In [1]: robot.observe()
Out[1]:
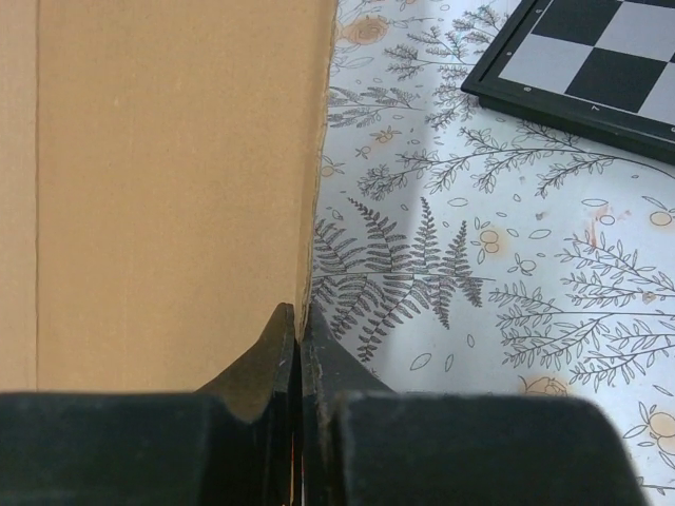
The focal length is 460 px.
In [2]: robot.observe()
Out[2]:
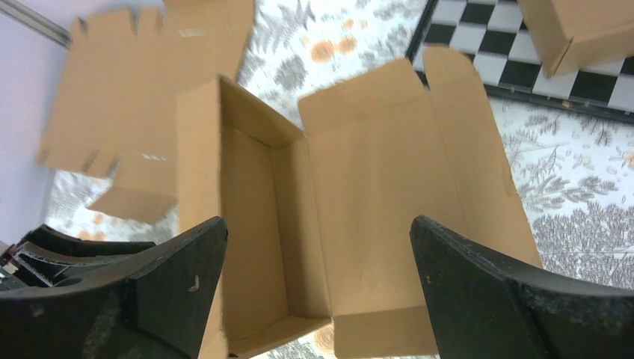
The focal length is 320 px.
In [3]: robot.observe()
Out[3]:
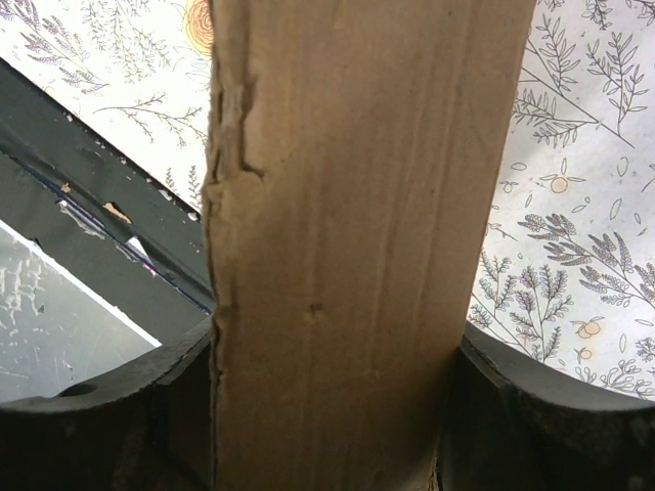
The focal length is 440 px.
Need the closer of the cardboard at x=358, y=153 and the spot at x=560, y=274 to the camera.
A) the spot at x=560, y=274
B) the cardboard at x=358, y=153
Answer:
B) the cardboard at x=358, y=153
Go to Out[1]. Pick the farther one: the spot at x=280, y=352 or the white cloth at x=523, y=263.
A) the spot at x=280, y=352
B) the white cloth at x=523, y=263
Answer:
B) the white cloth at x=523, y=263
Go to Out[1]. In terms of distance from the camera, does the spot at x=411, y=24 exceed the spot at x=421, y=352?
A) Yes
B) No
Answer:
A) Yes
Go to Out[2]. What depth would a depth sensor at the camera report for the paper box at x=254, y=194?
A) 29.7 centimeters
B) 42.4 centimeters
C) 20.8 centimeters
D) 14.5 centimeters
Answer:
B) 42.4 centimeters
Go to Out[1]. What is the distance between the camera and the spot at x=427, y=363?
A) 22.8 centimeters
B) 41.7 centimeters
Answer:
A) 22.8 centimeters
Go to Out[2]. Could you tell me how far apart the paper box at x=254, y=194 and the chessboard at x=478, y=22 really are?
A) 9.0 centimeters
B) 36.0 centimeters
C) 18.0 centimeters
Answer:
B) 36.0 centimeters
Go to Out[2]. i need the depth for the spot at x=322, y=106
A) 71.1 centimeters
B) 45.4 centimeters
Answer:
B) 45.4 centimeters
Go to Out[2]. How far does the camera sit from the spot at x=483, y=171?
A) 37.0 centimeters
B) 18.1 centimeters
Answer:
A) 37.0 centimeters
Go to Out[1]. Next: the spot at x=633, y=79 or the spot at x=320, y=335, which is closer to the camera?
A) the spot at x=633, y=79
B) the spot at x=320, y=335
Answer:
B) the spot at x=320, y=335
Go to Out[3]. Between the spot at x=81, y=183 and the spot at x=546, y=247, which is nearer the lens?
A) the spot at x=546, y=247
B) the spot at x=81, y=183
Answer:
A) the spot at x=546, y=247
